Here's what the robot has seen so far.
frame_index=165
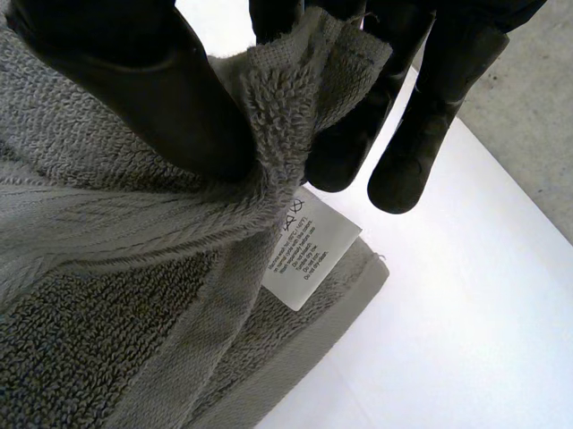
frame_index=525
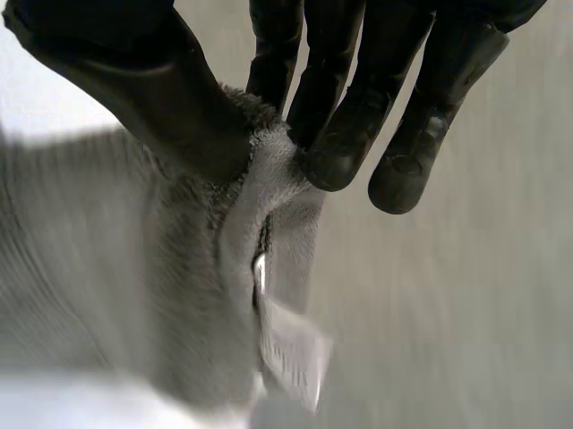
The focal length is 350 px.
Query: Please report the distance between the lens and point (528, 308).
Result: About 56 centimeters from the camera.
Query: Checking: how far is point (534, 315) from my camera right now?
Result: Around 56 centimeters.
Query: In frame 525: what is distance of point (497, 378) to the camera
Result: The camera is 59 centimeters from point (497, 378).
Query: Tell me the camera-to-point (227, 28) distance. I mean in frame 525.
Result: About 59 centimeters from the camera.
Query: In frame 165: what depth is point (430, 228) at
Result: I'd say 33 centimeters.
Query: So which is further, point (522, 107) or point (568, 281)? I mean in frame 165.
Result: That would be point (522, 107).
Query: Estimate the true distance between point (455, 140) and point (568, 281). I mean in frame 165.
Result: I'd say 24 centimeters.
